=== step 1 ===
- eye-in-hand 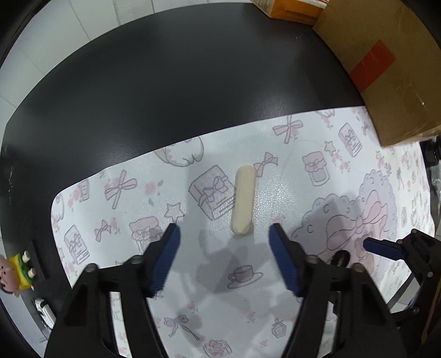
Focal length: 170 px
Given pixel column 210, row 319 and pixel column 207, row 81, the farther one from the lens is pixel column 207, row 81.
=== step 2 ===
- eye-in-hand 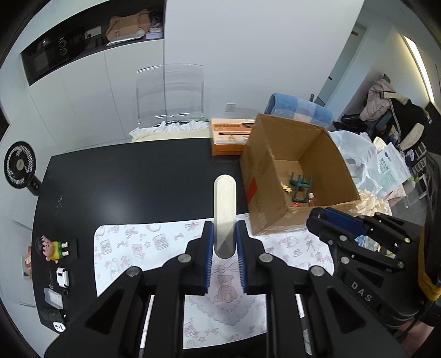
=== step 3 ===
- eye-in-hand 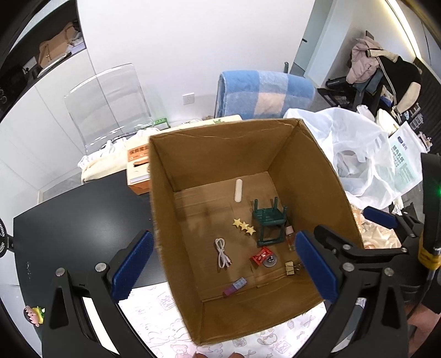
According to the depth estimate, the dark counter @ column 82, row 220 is 355 millimeters from the camera.
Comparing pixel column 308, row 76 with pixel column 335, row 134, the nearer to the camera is pixel column 335, row 134.
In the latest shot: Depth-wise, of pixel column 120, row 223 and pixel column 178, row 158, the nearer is pixel column 178, row 158.
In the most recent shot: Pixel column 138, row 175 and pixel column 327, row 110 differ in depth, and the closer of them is pixel column 138, row 175.
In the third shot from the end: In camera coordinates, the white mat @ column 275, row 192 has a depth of 158 millimeters.
